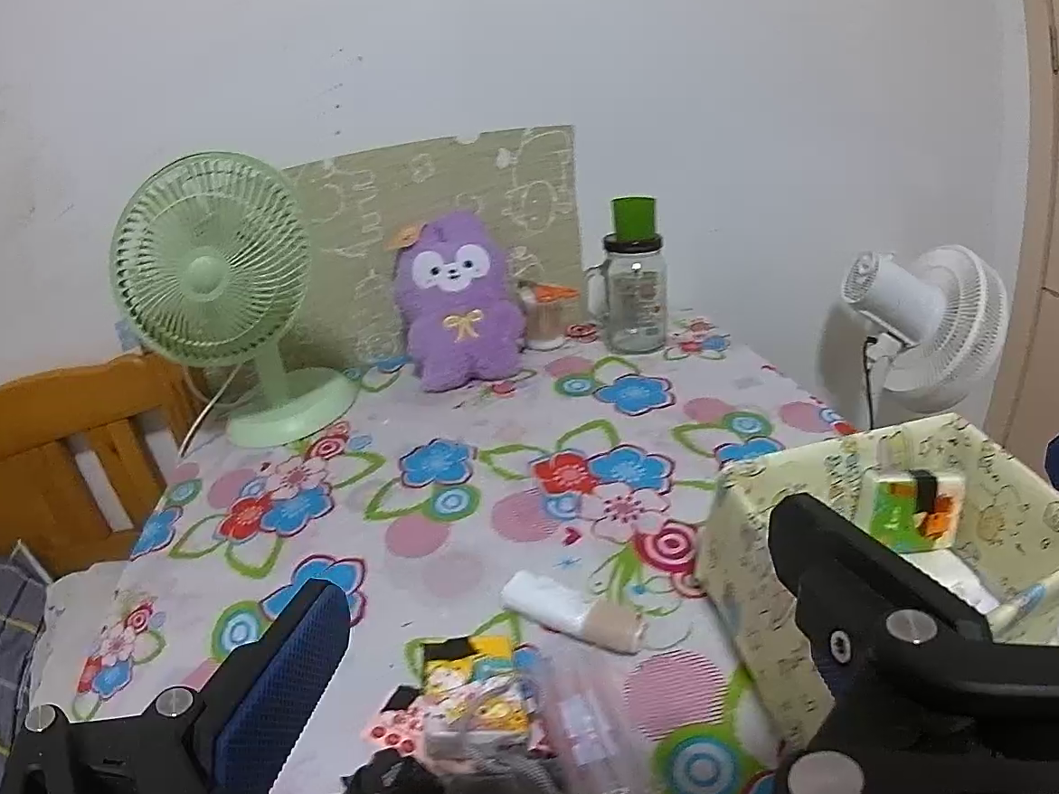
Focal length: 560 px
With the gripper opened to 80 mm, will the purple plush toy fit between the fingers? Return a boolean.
False
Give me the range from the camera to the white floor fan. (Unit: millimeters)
Close to 727 mm.
